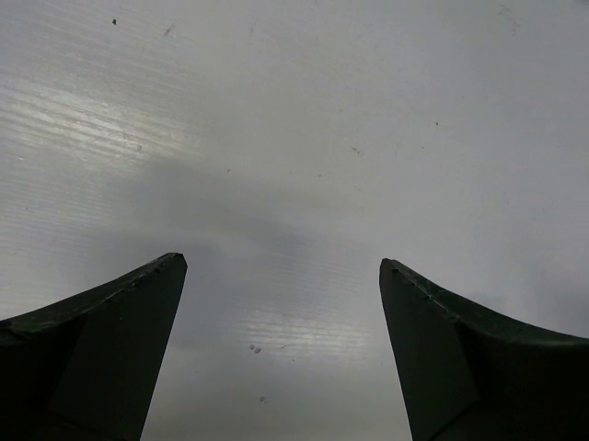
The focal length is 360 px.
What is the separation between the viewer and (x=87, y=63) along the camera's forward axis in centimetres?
19.3

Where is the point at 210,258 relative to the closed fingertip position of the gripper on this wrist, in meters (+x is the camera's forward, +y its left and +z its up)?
(0.083, 0.048, -0.006)

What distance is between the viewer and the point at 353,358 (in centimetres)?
28.5

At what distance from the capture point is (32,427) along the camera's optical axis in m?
0.070

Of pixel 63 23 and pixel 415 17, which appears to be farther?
pixel 415 17

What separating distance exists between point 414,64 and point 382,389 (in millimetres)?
260

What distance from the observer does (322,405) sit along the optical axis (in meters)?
0.280

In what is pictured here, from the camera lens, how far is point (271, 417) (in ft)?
0.867

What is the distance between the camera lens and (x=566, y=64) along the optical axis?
0.330m

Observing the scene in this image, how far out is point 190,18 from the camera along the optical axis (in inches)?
8.24

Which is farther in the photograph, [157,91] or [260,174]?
[260,174]

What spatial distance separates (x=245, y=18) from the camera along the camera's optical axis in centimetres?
22.1

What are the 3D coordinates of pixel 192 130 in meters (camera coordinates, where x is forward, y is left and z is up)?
(0.218, 0.062, 0.056)

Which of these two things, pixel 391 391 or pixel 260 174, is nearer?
pixel 260 174

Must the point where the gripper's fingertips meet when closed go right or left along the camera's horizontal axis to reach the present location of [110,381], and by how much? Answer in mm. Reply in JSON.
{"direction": "left", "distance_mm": 42}

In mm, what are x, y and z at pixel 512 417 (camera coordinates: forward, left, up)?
(62, -38, -34)

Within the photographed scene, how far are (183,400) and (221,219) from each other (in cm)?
12.3

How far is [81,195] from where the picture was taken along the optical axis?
20.1 cm

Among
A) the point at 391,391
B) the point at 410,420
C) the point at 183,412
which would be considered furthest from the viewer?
the point at 391,391

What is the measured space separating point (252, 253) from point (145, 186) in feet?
0.257

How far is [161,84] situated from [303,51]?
0.094m

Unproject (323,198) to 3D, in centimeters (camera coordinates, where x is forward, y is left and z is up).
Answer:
(25.7, -2.0, 1.8)

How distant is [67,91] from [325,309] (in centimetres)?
21.2

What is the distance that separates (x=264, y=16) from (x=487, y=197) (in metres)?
0.234

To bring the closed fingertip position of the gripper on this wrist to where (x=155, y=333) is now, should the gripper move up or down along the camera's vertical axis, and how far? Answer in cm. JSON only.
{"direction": "down", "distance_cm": 2.1}

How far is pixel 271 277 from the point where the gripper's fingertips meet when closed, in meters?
0.102

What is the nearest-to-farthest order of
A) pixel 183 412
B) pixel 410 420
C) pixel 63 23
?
1. pixel 410 420
2. pixel 63 23
3. pixel 183 412
